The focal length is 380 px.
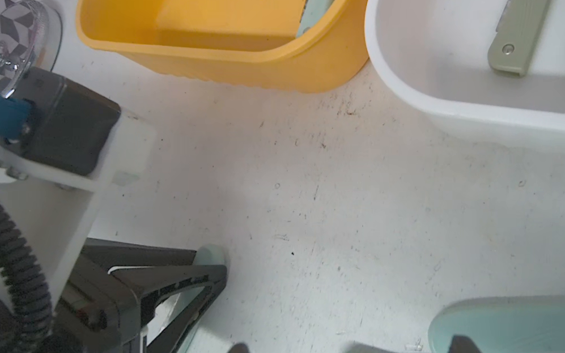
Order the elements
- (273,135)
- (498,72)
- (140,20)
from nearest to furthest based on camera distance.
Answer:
(498,72), (273,135), (140,20)

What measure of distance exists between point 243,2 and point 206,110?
0.302 ft

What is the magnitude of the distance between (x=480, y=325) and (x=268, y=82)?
0.579 ft

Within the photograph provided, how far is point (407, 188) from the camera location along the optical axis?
0.701 feet

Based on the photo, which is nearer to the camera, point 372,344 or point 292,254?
point 372,344

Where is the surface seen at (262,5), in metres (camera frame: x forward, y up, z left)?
(0.302, 0.131, 0.014)

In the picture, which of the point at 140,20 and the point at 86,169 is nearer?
the point at 86,169

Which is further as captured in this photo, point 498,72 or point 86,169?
point 498,72

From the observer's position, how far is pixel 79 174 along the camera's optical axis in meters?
0.161

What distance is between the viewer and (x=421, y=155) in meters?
0.214

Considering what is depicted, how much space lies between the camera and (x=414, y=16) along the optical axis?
0.210 metres

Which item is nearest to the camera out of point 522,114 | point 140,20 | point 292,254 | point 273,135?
point 522,114

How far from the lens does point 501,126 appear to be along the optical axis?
5.53 inches

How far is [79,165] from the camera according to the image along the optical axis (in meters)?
0.159

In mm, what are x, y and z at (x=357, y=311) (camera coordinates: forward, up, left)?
(211, -68, -42)

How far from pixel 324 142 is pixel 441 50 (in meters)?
0.089

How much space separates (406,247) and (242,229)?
109mm

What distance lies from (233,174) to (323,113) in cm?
7.8

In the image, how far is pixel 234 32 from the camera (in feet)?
1.027

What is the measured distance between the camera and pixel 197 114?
1.026 ft

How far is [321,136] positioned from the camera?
0.250 m

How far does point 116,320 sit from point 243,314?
8.9 centimetres

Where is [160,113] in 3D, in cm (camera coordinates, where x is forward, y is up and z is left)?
(33.6, 5.2, 10.4)
